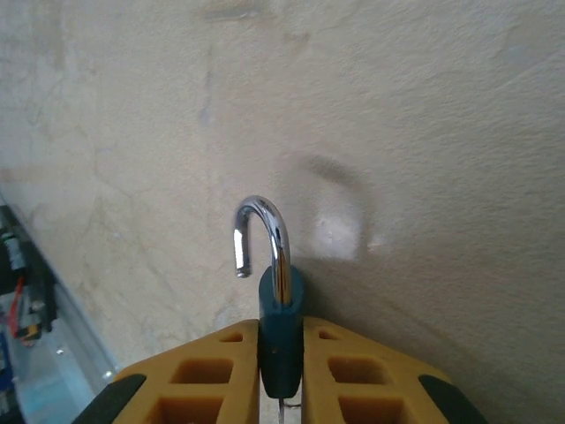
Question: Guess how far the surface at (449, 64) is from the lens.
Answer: 64mm.

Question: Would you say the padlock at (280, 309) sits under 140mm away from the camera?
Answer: Yes.

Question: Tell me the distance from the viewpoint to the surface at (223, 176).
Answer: 117mm.

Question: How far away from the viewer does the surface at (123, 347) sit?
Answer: 221mm.

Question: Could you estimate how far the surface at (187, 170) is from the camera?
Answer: 132mm.

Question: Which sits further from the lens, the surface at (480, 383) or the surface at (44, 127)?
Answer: The surface at (44, 127).

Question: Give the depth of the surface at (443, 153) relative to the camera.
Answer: 67mm.

